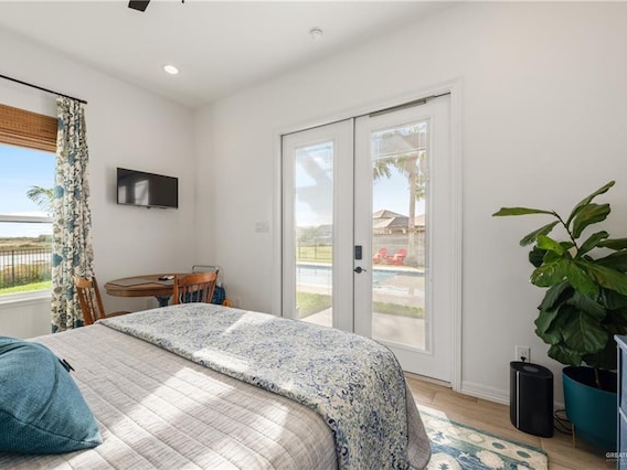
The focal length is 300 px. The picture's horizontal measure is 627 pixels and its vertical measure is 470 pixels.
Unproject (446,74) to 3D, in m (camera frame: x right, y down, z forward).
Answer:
(1.02, -1.23, 2.28)

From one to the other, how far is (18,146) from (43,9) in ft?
3.76

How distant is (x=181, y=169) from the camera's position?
3.92m

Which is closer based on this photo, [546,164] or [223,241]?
[546,164]

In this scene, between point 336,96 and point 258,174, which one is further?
point 258,174

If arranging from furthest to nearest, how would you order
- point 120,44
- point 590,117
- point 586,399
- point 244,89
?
point 244,89 → point 120,44 → point 590,117 → point 586,399

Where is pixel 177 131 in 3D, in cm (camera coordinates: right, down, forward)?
(-176, -134, 387)

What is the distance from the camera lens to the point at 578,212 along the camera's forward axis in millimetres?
1587

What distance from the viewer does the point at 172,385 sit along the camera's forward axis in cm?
104

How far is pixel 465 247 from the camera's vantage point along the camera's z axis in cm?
219

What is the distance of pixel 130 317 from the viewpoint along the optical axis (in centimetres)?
179

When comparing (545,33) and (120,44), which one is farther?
(120,44)

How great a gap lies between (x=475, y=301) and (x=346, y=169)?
5.07 feet

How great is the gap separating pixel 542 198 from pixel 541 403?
49.2 inches

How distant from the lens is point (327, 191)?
116 inches

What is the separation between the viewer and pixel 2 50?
2.52 m

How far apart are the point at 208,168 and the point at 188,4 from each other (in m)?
1.92

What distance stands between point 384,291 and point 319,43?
7.52 ft

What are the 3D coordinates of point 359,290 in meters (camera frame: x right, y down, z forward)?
(0.42, 0.51, 2.74)

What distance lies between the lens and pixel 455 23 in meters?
2.24

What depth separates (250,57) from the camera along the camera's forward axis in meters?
2.91

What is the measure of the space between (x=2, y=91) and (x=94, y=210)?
1163mm

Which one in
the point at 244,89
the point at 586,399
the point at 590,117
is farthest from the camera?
the point at 244,89
